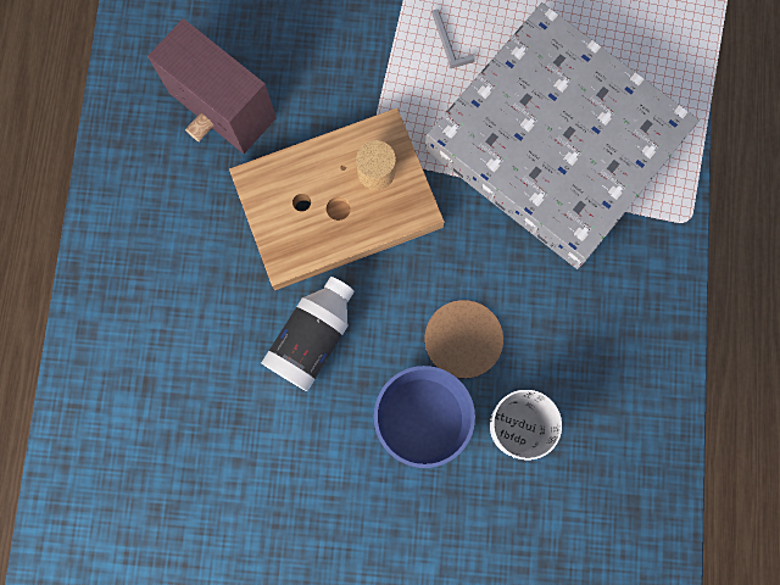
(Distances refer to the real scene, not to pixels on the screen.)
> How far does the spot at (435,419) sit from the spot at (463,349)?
0.082 metres
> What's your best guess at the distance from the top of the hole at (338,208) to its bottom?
0.014 metres
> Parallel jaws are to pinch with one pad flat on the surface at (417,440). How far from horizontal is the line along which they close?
90°
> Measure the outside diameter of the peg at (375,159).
0.041 metres
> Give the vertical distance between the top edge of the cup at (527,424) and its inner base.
0.077 metres
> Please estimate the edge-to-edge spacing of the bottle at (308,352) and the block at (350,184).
0.014 metres
